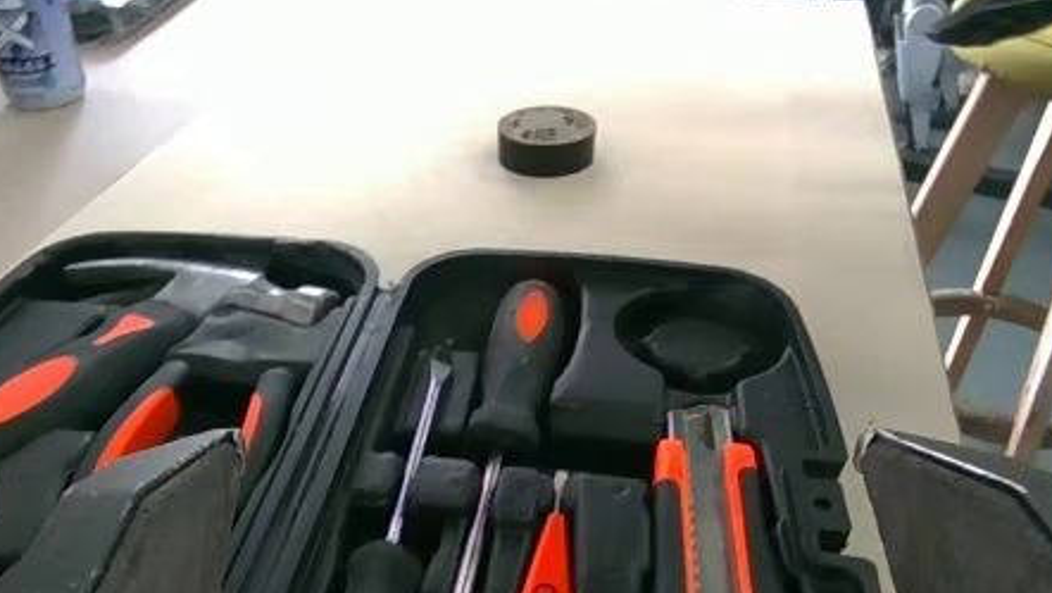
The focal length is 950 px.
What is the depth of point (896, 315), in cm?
37.3
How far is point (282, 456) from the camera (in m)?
0.27
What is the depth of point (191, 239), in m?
0.37
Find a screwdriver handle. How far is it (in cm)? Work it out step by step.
Location: (522, 351)
Opposite edges: (483, 357), (553, 375)
Span in pixels = sqrt((553 - 483)^2 + (375 - 357)^2) = 72 px
True span: about 2.4 cm
Distance = focal length * true span / span in pixels = 950 * 2.4 / 72 = 31.7 cm
